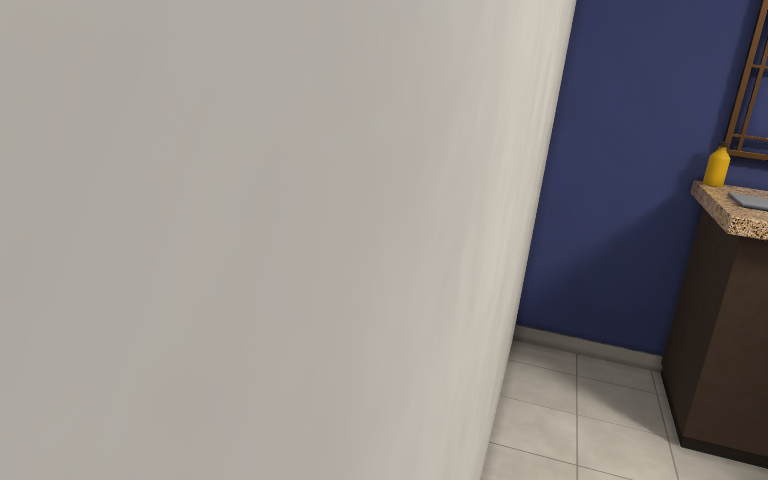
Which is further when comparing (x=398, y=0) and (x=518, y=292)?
(x=518, y=292)

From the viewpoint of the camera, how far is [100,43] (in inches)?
2.51

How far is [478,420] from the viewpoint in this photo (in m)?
1.083

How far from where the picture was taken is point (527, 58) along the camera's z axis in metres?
0.619

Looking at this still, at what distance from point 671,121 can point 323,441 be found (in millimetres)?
2807

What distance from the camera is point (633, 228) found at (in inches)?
109.68

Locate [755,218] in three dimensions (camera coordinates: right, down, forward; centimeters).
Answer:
(121.4, -7.0, 202.7)

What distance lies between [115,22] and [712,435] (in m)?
2.644

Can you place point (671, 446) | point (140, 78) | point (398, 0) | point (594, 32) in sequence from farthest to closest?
point (594, 32) → point (671, 446) → point (398, 0) → point (140, 78)

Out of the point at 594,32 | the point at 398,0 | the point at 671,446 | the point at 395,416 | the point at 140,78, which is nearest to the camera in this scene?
the point at 140,78

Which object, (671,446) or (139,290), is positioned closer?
(139,290)

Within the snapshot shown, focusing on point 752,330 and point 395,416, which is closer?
point 395,416

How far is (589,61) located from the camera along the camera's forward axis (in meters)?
2.660

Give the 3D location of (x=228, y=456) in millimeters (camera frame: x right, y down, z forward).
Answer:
(-28, 39, 113)

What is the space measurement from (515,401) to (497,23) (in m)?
2.350

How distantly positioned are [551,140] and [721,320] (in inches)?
41.25

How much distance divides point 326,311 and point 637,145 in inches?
110.48

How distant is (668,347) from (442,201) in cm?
284.7

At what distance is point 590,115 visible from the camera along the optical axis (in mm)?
2714

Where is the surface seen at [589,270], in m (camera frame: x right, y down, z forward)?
(0.957, 0.142, 2.891)

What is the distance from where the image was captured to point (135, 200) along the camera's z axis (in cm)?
7.4

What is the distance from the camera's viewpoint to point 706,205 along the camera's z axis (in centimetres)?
236.1

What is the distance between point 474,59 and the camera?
0.299 metres
